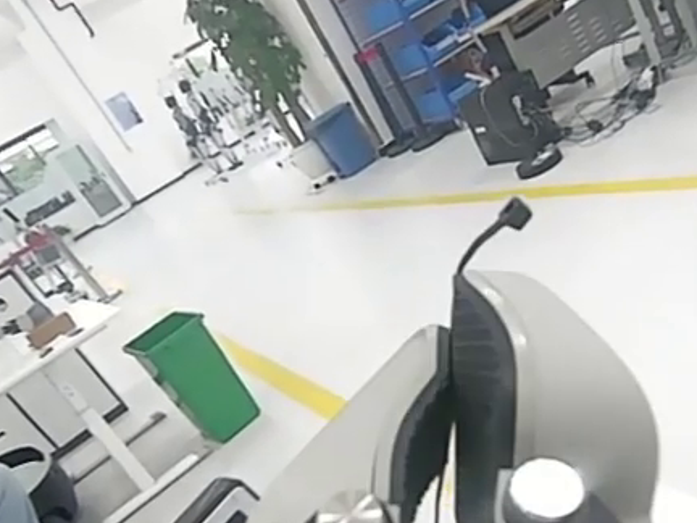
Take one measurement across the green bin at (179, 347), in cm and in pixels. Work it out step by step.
Physical span ≈ 49.0 cm
Edges: (157, 324), (245, 427)
Span in pixels = sqrt((245 - 157)^2 + (427 - 324)^2) = 135 px
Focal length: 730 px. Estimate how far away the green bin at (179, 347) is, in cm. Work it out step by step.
Distance = focal length * physical span / span in pixels = 730 * 49.0 / 135 = 265.0 cm
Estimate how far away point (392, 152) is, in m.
5.607
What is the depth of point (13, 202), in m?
6.372
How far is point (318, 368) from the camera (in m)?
2.853
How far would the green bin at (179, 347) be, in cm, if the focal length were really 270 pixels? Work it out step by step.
Distance = focal length * physical span / span in pixels = 270 * 49.0 / 135 = 98.0 cm
